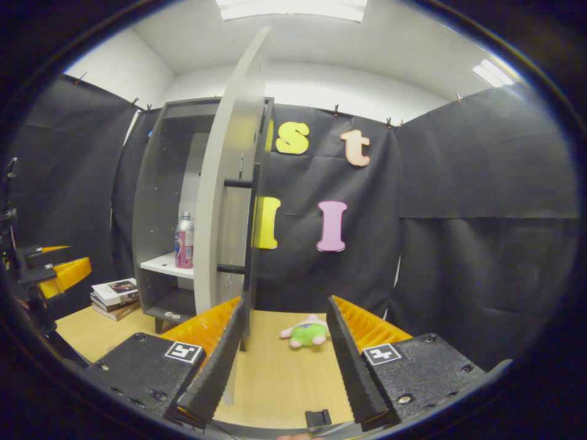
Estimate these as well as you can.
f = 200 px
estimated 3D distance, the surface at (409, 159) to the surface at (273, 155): 81.8 cm
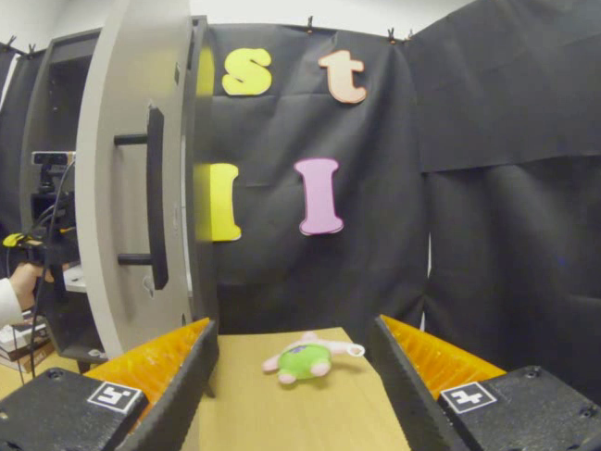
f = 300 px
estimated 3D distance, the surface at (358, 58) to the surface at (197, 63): 86.1 cm
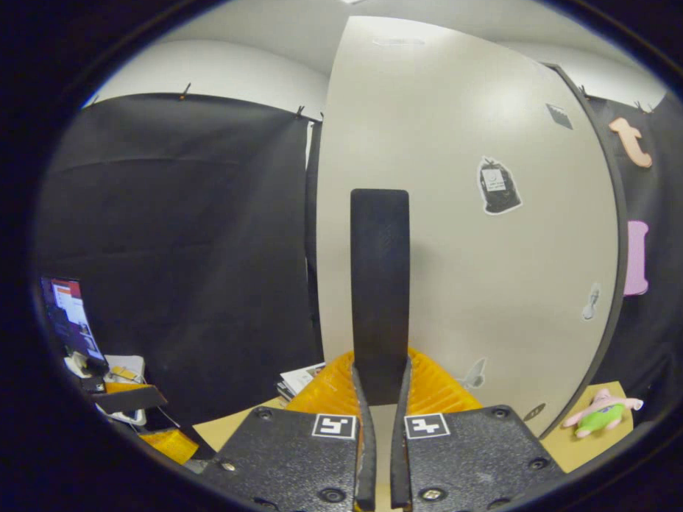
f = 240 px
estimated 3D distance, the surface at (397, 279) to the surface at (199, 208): 117.0 cm
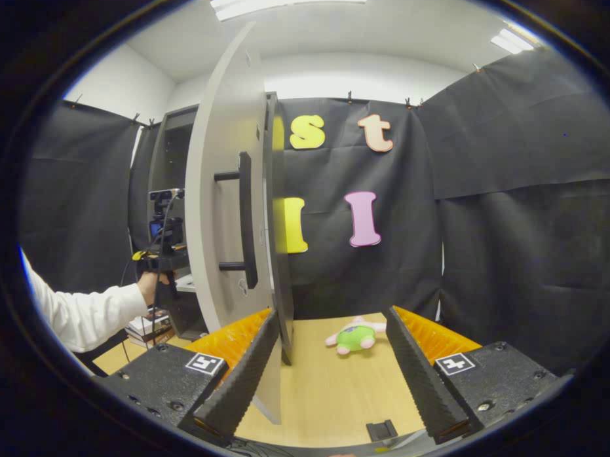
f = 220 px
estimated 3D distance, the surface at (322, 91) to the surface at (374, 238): 111.9 cm
